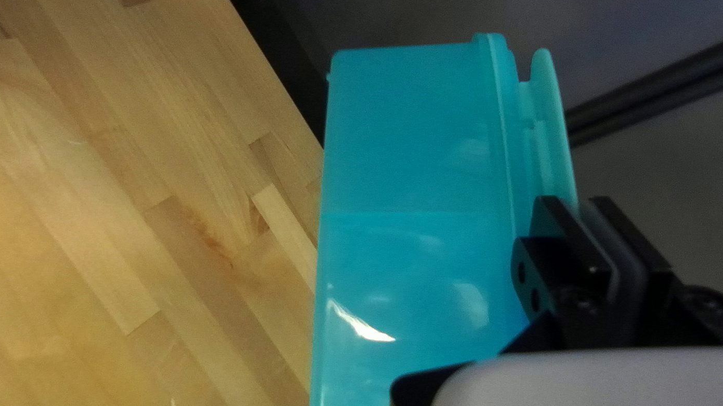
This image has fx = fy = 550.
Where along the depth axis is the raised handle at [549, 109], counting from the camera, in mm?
167
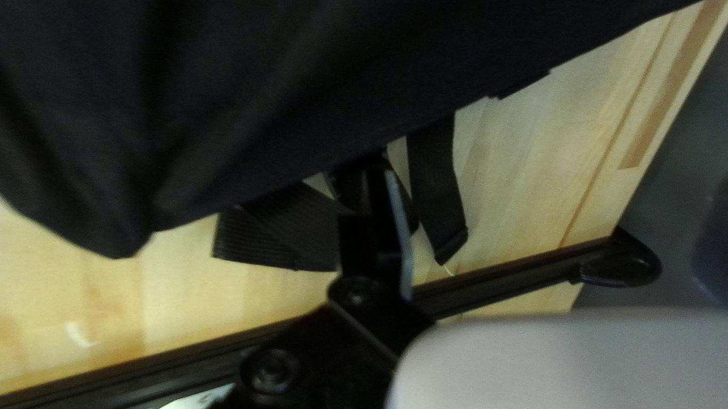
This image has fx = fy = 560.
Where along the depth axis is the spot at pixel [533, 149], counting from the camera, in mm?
385
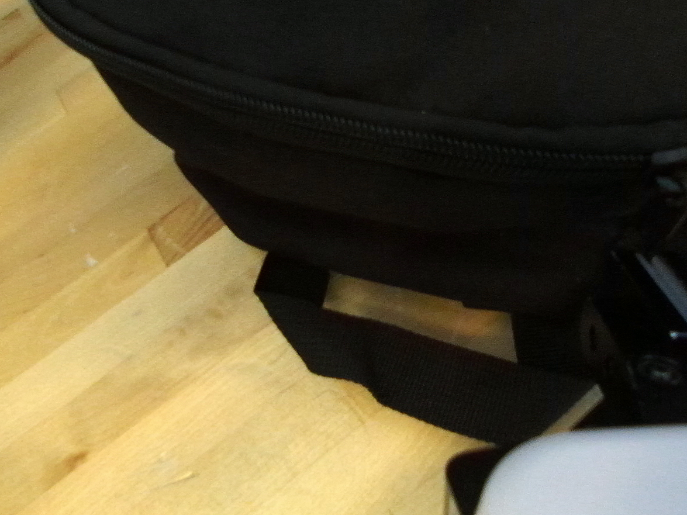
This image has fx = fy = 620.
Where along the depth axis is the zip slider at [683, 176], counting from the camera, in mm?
118
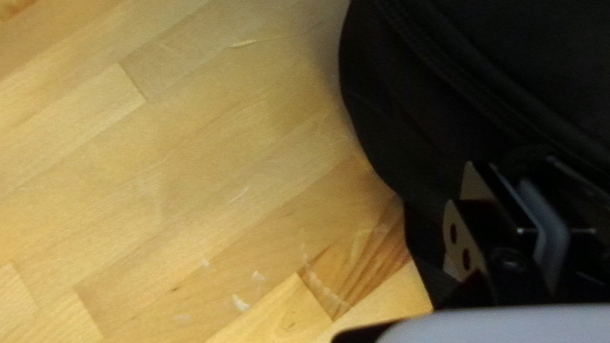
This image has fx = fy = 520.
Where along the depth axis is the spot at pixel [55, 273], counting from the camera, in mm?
235
